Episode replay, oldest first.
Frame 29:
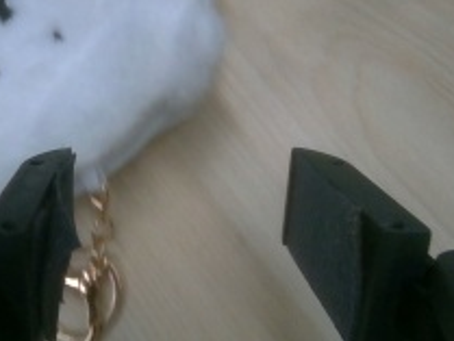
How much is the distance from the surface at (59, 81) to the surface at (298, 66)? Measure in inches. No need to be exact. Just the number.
3
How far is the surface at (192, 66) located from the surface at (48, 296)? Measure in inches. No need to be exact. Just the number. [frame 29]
3
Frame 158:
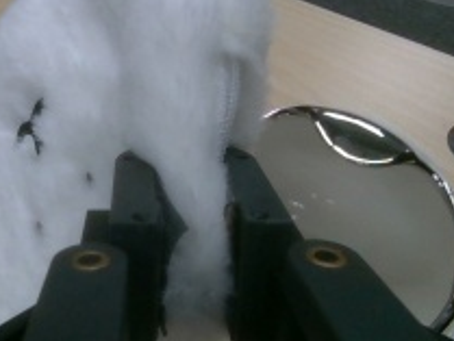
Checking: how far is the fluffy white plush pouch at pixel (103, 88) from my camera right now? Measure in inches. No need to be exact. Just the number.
4
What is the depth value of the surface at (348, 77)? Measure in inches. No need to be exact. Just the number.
16
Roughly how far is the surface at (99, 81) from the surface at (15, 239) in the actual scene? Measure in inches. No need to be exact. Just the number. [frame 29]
3
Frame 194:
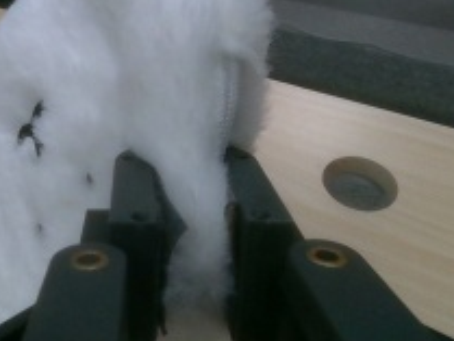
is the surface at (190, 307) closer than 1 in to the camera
no
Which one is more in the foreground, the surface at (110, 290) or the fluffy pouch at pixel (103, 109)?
surface at (110, 290)
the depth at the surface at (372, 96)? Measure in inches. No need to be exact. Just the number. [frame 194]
57
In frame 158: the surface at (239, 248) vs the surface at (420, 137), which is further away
surface at (420, 137)
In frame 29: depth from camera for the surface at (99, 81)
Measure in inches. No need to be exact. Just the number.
6
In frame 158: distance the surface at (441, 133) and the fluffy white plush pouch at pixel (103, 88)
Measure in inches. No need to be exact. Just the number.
13
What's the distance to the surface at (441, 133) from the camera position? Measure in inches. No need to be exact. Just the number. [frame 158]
15
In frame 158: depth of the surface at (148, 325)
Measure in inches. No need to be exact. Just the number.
3
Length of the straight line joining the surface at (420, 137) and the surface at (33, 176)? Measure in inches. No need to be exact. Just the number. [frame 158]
13
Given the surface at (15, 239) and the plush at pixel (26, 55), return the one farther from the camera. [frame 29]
plush at pixel (26, 55)
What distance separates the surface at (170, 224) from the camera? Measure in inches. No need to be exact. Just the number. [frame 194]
3
